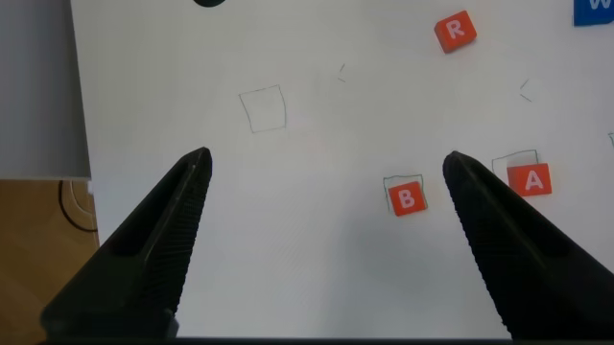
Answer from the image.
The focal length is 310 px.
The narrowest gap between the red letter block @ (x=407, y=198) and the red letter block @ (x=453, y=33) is 5.3 inches.
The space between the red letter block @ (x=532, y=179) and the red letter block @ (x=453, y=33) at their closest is 5.1 inches.
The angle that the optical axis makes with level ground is 80°.
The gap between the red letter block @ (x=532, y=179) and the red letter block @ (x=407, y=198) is 3.3 inches.
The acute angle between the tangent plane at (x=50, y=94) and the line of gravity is 3°.
